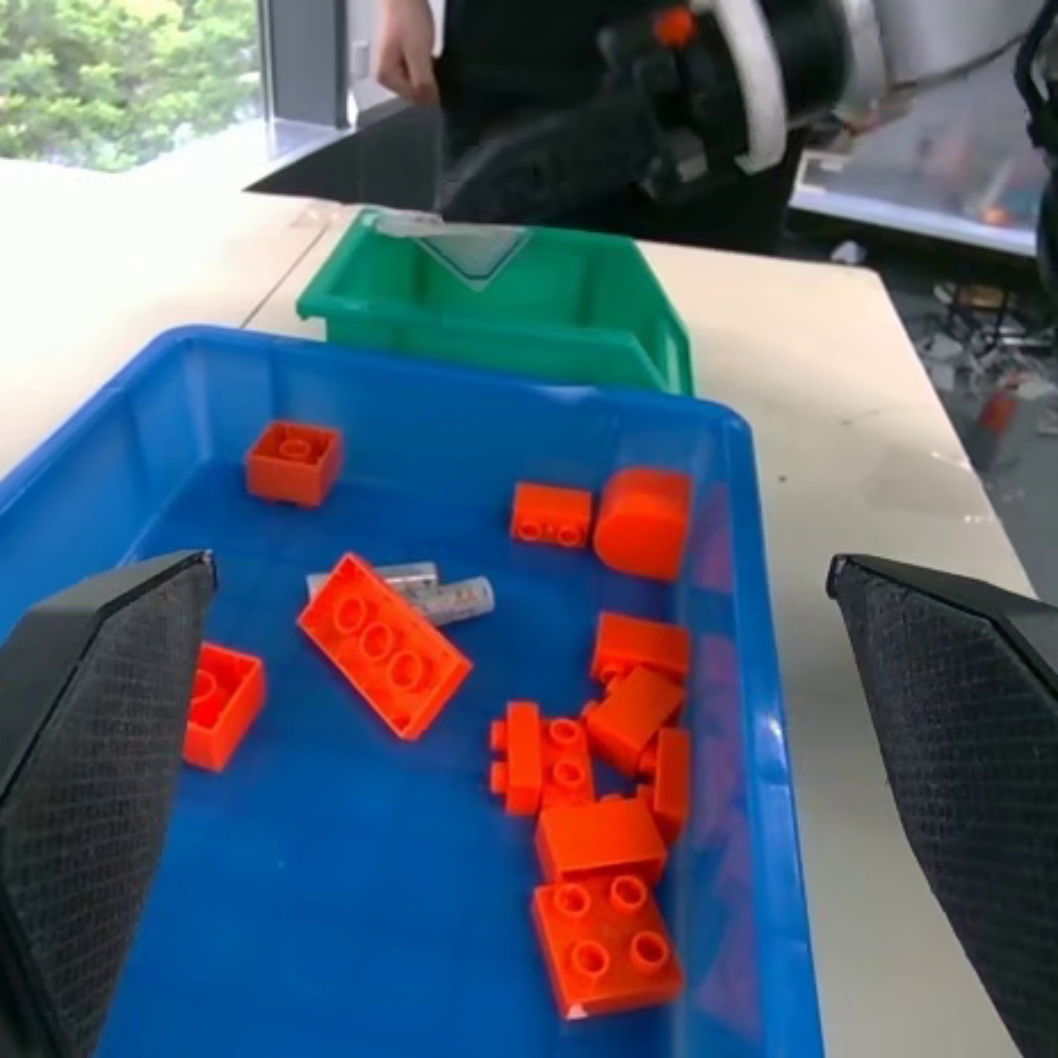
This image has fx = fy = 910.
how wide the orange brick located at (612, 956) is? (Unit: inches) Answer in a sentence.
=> From the image, the width of the orange brick located at (612, 956) is estimated at 1.2 in.
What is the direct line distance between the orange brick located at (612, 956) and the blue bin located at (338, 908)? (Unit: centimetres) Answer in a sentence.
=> Measured in 3D, the distance from the orange brick located at (612, 956) to the blue bin located at (338, 908) is 6.9 cm.
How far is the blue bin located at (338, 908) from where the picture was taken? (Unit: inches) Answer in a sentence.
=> The estimated depth of the blue bin located at (338, 908) from the camera is 9.0 in.
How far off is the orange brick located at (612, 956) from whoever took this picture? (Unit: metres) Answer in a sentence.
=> The orange brick located at (612, 956) appears at a camera distance of 0.214 m.
